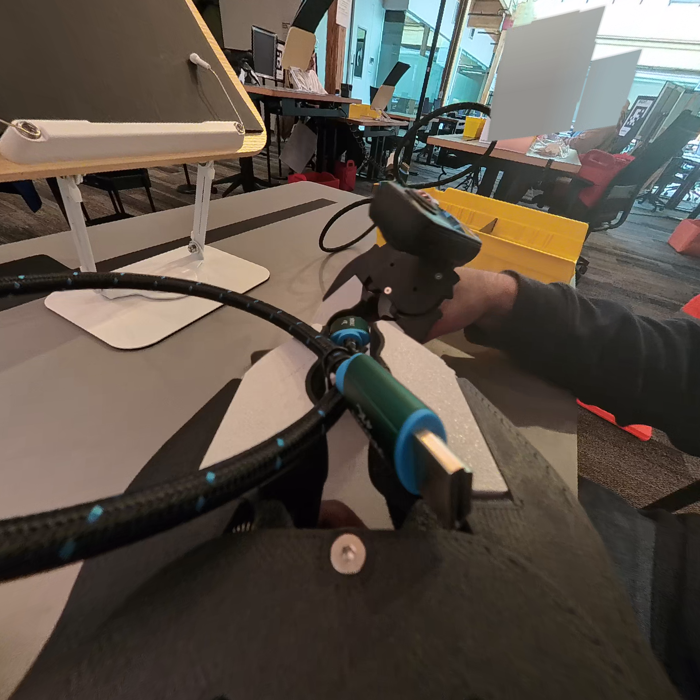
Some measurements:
[INFO] the spot at pixel <213, 202> depth from viewpoint: 66.2 cm.
[INFO] the spot at pixel <354, 356> vs the spot at pixel <67, 74> closest: The spot at pixel <354, 356>.
[INFO] direct distance the spot at pixel <213, 202>–the spot at pixel <190, 439>: 73.8 cm.
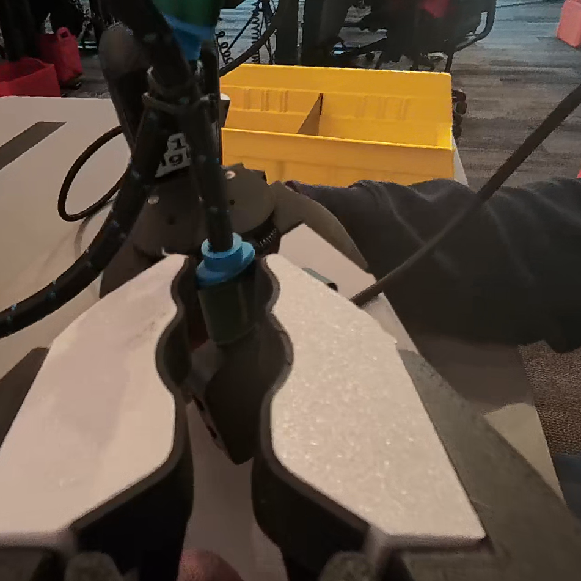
[INFO] the spot at pixel <477, 169> depth from viewpoint: 234.6 cm.
[INFO] the spot at pixel <89, 90> vs the spot at pixel <415, 310> closest: The spot at pixel <415, 310>.
[INFO] direct distance the spot at pixel <41, 518>–the spot at pixel <311, 380>: 4.7 cm.
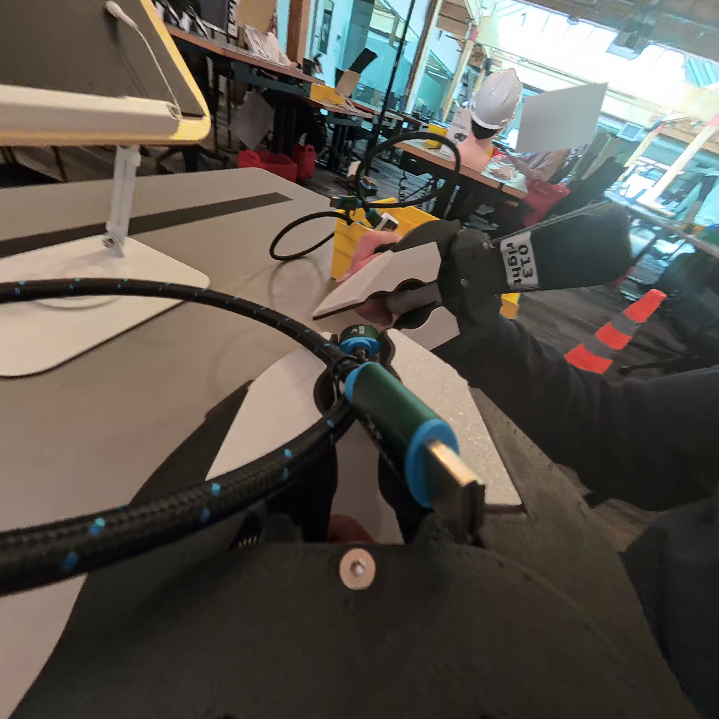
[INFO] the spot at pixel <225, 367> depth from viewpoint: 30.7 cm.
[INFO] the spot at pixel <82, 166> vs the spot at pixel <381, 536> closest: The spot at pixel <381, 536>.
[INFO] direct distance the spot at pixel <479, 327>–the spot at pixel <352, 437>: 15.1 cm.
